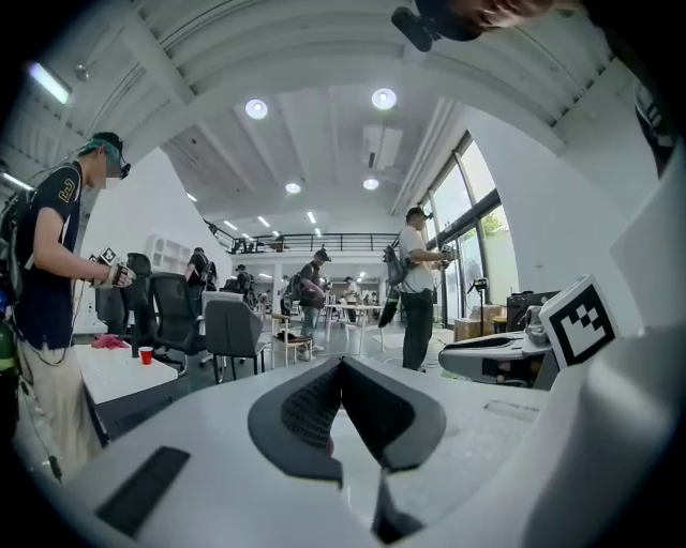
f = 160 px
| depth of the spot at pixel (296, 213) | 6.64 m |
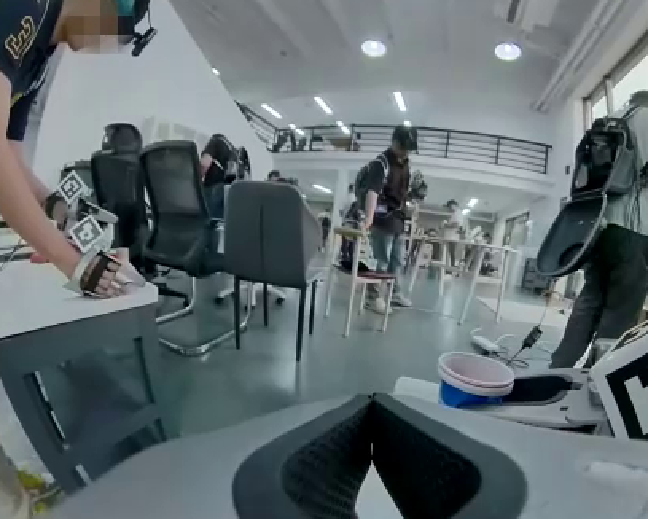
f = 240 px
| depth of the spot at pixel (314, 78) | 5.98 m |
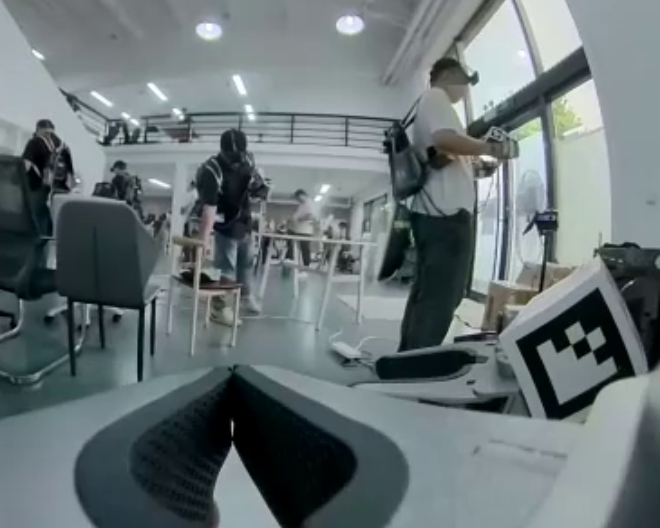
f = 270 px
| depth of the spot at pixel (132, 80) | 4.63 m |
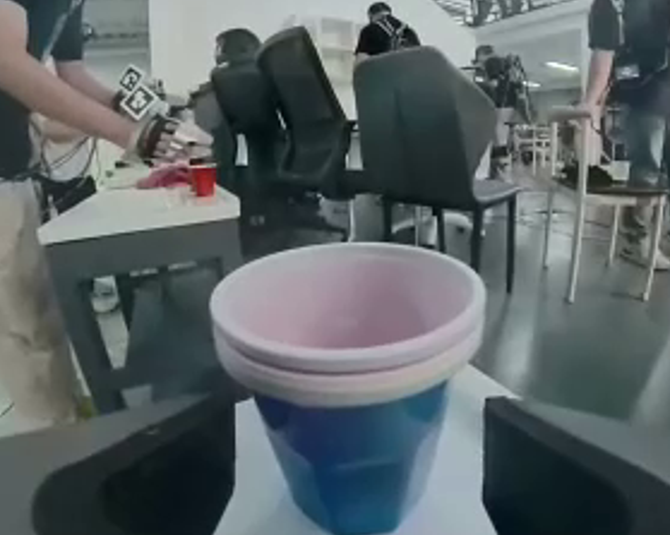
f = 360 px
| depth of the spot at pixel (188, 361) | 0.83 m |
